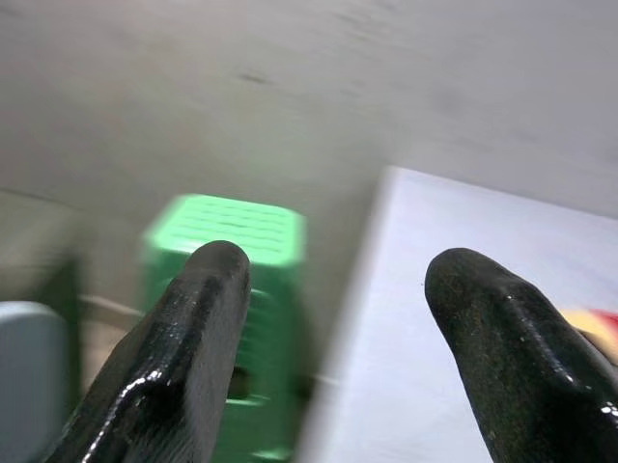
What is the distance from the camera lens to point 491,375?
0.071 metres

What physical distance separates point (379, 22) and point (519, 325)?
873mm

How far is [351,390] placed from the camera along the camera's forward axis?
0.225 metres

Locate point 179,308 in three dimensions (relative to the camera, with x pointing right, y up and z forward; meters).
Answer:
(-0.022, -0.013, 0.066)

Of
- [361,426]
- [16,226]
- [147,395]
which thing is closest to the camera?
[147,395]

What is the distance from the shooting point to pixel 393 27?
0.810m

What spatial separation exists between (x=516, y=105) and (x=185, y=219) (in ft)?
2.393

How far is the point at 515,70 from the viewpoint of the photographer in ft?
2.710

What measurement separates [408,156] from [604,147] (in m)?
0.416

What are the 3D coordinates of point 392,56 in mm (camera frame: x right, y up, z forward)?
(170, 369, 823)

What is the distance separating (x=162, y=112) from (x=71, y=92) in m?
0.243

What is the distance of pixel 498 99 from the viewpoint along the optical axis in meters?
0.836

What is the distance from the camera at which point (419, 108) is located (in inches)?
33.25

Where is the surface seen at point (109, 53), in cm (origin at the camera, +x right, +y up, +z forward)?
(-46.1, 40.6, 88.9)

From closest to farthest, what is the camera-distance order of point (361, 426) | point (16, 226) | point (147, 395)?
point (147, 395)
point (361, 426)
point (16, 226)

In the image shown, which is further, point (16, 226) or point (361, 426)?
point (16, 226)

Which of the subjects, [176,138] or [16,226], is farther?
[176,138]

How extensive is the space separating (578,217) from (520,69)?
338 millimetres

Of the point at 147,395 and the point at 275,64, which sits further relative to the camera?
the point at 275,64

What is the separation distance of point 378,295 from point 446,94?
0.660m

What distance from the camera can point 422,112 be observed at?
2.777 ft

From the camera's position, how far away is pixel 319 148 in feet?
2.896

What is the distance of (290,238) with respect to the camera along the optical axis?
0.743 metres
